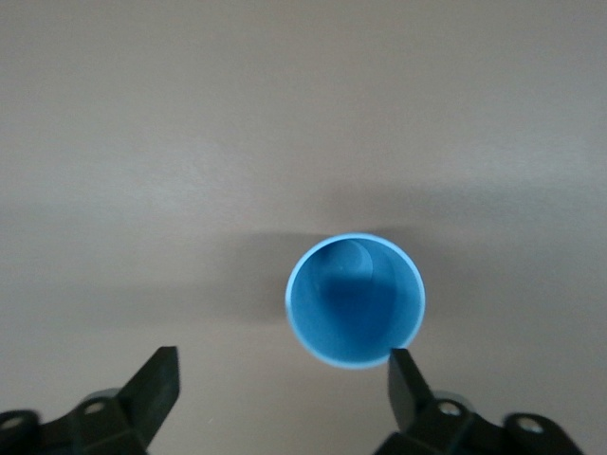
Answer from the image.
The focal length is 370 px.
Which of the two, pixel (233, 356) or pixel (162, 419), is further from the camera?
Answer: The farther one is pixel (233, 356).
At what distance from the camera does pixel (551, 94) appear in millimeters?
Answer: Close to 301 mm.
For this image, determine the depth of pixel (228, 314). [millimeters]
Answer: Maybe 321 mm.
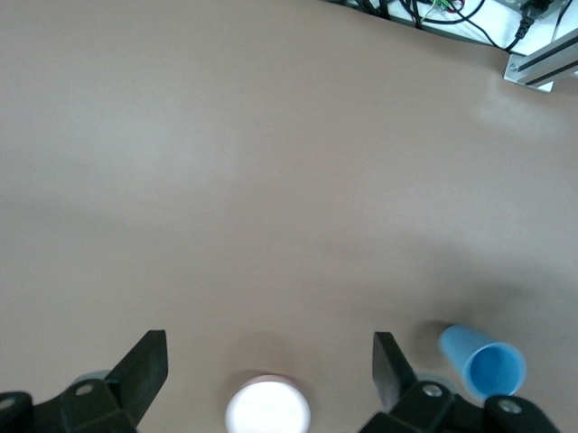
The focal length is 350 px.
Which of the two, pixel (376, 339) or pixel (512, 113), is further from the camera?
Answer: The farther one is pixel (512, 113).
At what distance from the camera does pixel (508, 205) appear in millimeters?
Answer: Close to 562 mm.
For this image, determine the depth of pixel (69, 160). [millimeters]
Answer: Maybe 542 mm.
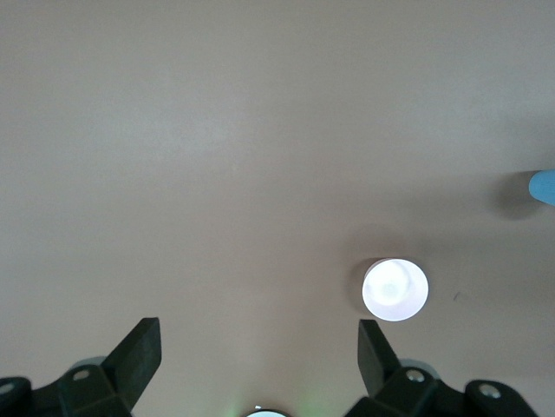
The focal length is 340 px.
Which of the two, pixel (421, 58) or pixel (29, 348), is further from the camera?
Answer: The farther one is pixel (29, 348).
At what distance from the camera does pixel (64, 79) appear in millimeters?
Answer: Close to 617 mm.
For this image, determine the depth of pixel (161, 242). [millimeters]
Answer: Maybe 657 mm.
